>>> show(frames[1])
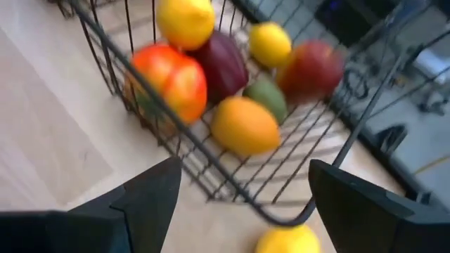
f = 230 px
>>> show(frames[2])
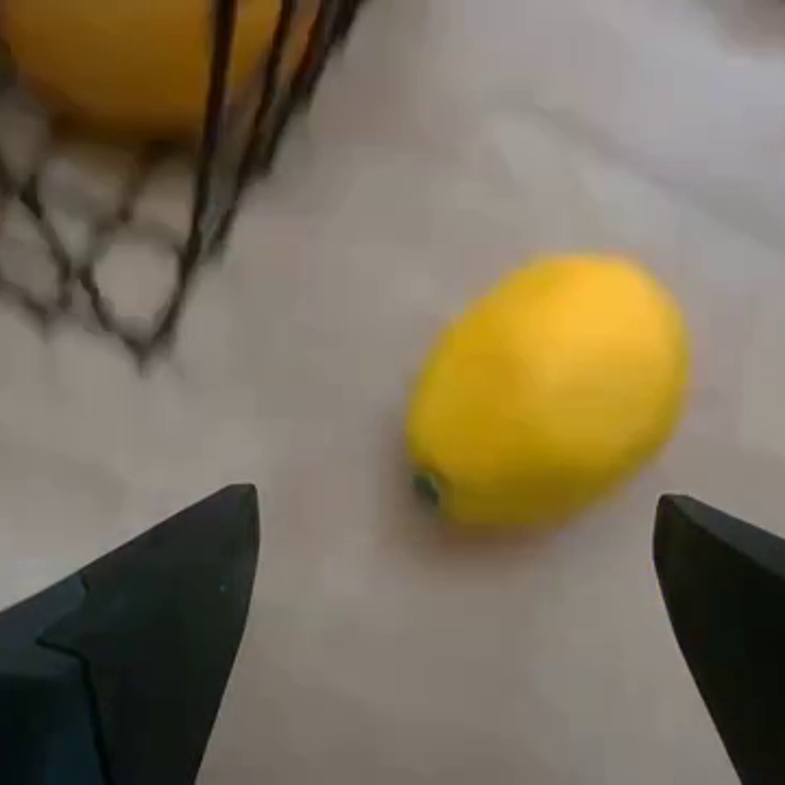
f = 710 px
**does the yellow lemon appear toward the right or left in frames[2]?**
Right.

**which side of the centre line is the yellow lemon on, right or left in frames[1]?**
Right.

